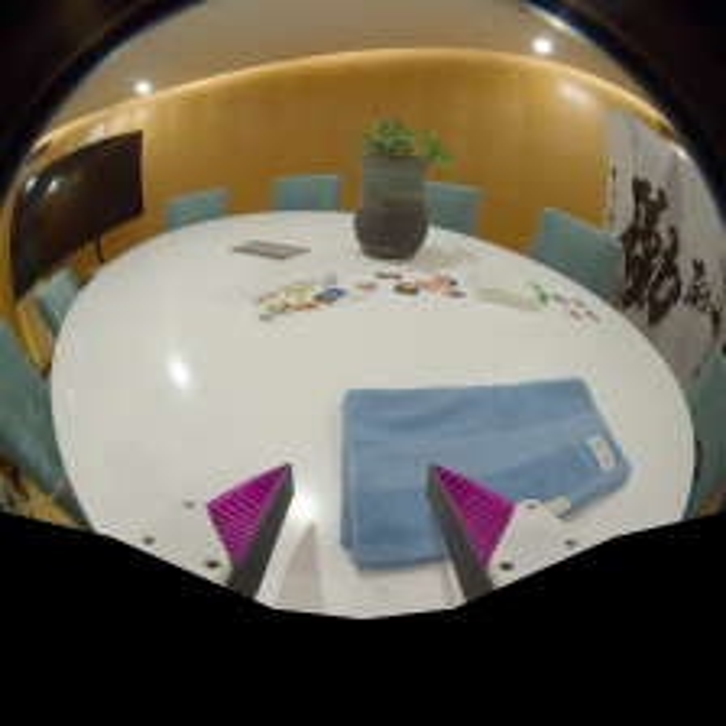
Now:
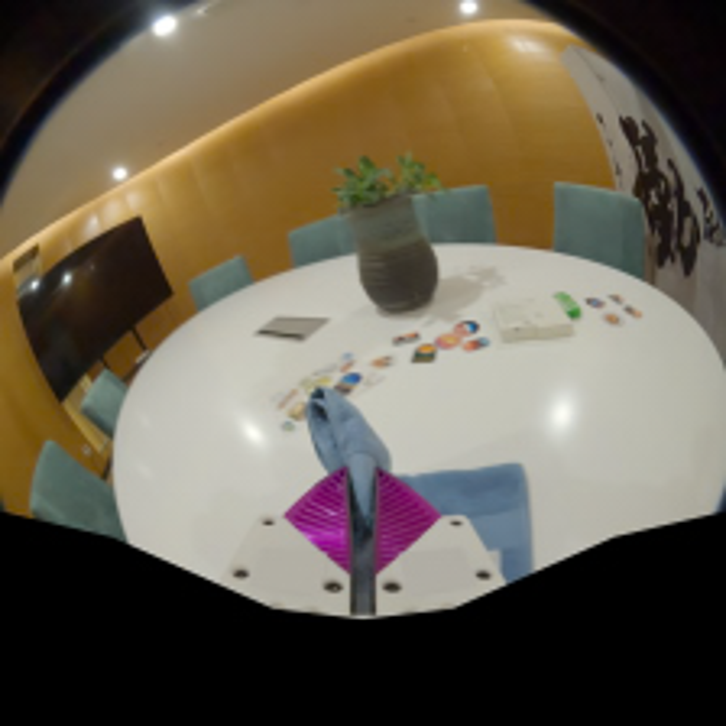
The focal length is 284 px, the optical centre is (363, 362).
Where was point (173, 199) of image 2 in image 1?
[177, 123]
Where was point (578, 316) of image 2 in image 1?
[545, 301]
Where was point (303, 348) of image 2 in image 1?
[282, 266]
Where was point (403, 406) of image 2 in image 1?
[387, 320]
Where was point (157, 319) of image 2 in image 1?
[120, 237]
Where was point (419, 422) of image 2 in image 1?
[403, 333]
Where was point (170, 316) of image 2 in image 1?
[133, 236]
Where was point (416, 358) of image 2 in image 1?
[398, 290]
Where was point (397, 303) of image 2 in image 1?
[384, 247]
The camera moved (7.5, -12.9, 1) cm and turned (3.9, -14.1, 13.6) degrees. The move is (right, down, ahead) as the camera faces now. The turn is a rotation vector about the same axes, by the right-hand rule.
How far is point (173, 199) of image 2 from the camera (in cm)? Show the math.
Same point in image 1: (177, 123)
Lens distortion: too large to triangulate
Depth by eye ≈ 248.5 cm
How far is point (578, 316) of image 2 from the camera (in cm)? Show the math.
Same point in image 1: (545, 301)
Lens distortion: too large to triangulate
Depth by eye ≈ 44.9 cm
